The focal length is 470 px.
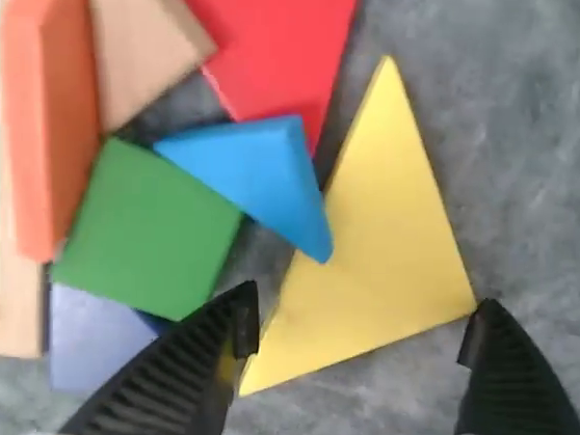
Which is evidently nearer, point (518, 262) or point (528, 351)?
point (528, 351)

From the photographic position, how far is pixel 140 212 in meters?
0.111

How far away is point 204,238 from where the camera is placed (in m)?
0.113

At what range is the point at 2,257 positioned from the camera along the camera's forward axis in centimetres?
11.5

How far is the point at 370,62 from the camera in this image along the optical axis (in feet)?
0.360

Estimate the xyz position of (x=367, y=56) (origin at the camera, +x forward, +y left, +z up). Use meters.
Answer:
(0.109, -0.018, 0.037)

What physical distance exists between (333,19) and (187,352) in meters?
0.076

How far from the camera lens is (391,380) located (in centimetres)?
13.9

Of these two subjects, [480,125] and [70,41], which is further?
[480,125]

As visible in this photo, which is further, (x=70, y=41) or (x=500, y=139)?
(x=500, y=139)

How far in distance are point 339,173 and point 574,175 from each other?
0.059m

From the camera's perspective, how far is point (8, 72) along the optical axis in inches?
3.39

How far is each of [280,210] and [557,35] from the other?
7.4 centimetres

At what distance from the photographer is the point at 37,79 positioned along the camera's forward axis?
0.283 feet

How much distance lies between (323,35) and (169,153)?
0.043 meters

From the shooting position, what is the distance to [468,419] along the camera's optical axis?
0.083 meters

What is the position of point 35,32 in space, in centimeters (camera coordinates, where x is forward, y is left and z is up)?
(8.3, 4.5, 3.3)
